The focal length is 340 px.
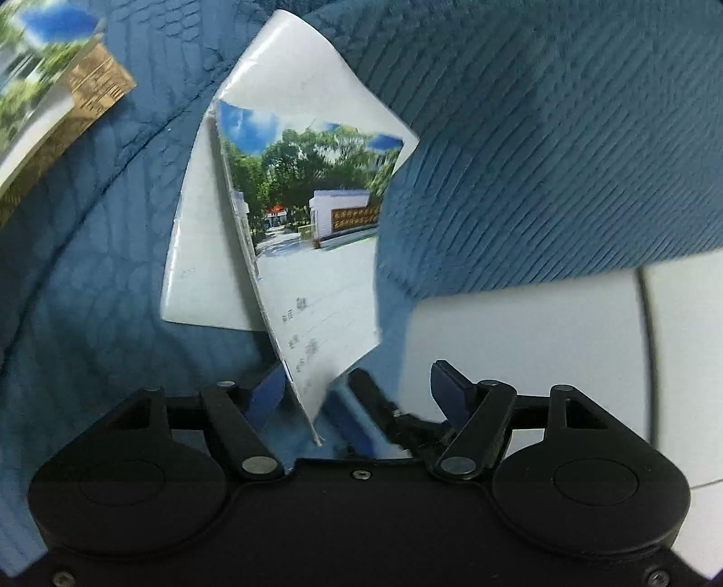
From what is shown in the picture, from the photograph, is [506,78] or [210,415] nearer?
[210,415]

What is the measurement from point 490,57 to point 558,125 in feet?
0.244

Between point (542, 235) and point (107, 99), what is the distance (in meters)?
0.346

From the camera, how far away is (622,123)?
163mm

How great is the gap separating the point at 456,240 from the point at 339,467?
0.326 meters

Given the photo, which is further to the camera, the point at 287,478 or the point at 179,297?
the point at 179,297

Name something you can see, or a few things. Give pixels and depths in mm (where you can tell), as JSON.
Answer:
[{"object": "blue textured cover", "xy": [544, 158], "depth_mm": 239}, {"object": "photo cover", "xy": [316, 225]}, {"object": "plain white notebook", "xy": [204, 253], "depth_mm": 149}, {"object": "smooth white panel", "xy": [520, 340], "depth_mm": 464}]

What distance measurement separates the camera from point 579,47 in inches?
5.36

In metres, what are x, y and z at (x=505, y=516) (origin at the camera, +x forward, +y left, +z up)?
(0.044, -0.024, -0.037)

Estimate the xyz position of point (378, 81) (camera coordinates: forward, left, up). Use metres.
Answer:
(0.233, -0.014, 0.168)

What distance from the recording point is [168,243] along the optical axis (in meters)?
0.130

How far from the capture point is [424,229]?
1.155 feet

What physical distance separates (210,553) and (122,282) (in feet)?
0.362

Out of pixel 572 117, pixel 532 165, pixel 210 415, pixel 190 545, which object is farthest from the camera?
pixel 532 165

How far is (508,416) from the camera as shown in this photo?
0.080 meters

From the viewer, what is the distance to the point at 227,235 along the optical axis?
6.39 inches

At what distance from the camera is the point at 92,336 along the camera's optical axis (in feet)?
0.312

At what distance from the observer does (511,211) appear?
0.982 ft
